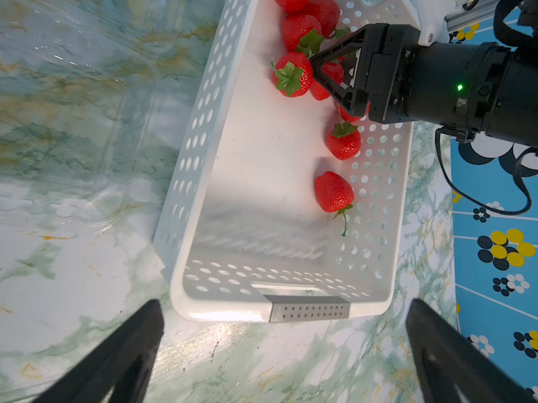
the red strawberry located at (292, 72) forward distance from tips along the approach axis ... 0.19 metres
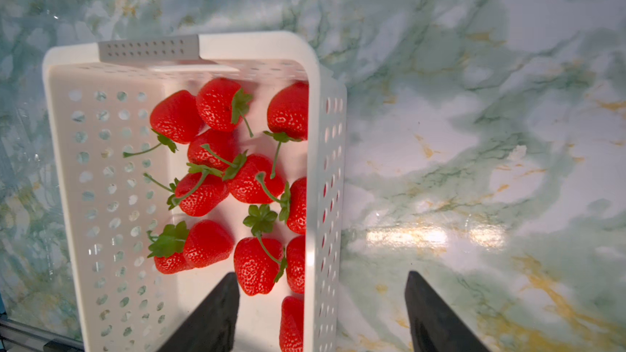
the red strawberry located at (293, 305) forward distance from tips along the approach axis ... 0.07 metres
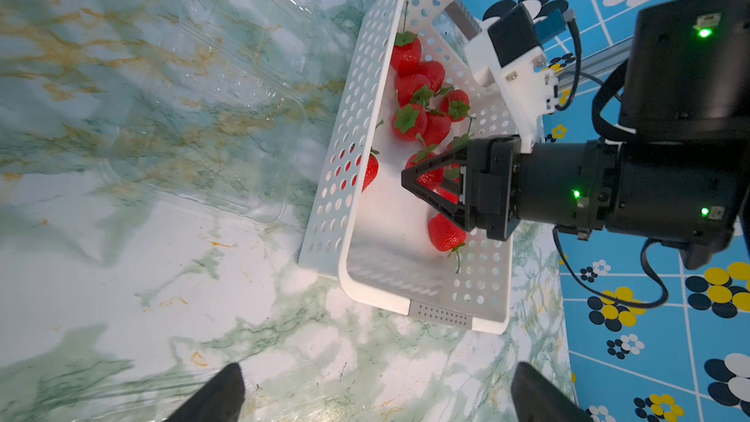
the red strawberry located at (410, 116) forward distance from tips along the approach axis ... 0.25 metres
